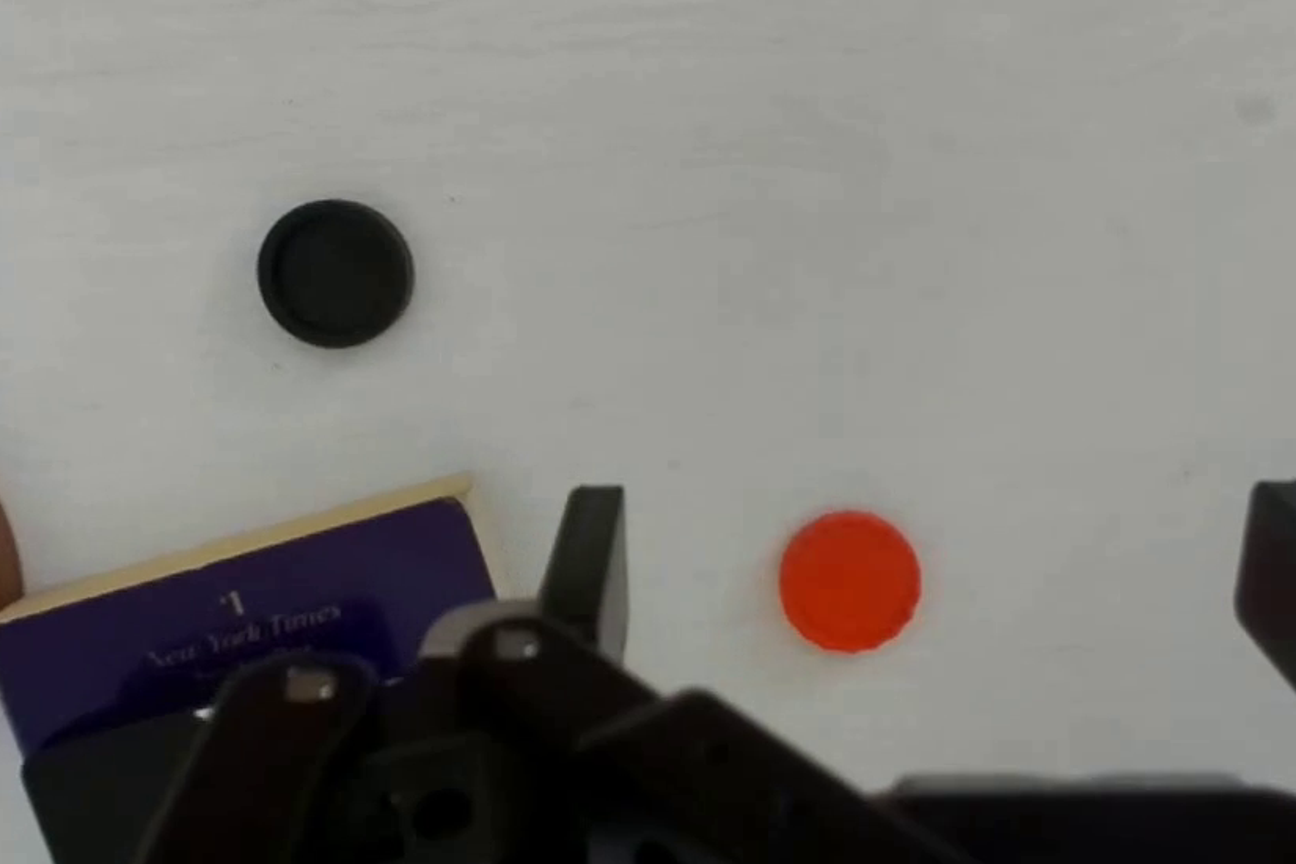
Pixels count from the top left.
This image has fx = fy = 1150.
Edge to edge, the black token at <336, 275> spans 0.032 m.
Edge to edge, the red token at <852, 582> spans 0.033 m.
The depth of the red token at <852, 582> is 0.260 m.
Taking depth into account, the table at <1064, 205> and the red token at <852, 582> are 0.096 m apart.
From the black token at <336, 275> to the navy paperback at <245, 610> it is 0.072 m.
